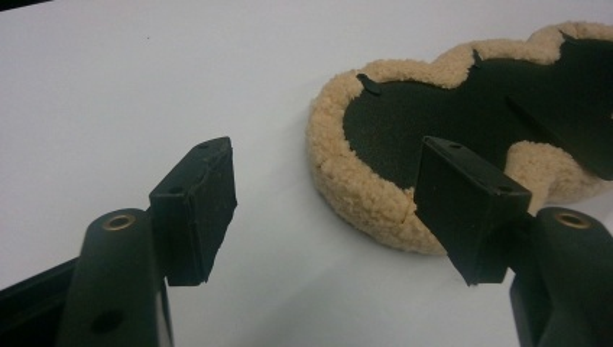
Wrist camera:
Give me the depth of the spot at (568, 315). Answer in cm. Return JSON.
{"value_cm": 5.3}

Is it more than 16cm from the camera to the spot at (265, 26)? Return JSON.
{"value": true}

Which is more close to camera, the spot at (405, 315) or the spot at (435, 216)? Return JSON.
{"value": "spot at (435, 216)"}

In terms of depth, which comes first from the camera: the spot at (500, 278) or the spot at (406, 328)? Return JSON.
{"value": "spot at (500, 278)"}

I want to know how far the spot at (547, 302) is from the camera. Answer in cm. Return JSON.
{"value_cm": 6.1}

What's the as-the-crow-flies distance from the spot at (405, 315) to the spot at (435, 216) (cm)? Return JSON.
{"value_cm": 6.9}

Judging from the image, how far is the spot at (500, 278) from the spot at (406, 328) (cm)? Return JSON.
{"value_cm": 7.3}

